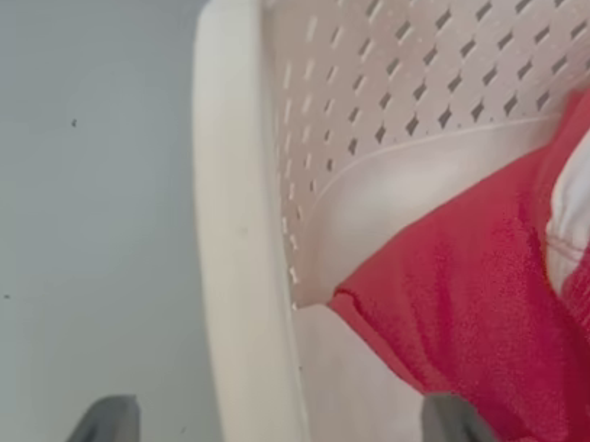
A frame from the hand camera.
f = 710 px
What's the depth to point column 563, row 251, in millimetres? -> 175 millimetres
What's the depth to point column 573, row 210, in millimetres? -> 177 millimetres
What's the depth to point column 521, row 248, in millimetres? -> 183 millimetres
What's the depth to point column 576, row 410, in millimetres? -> 173 millimetres
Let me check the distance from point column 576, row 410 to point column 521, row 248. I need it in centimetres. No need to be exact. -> 4 centimetres
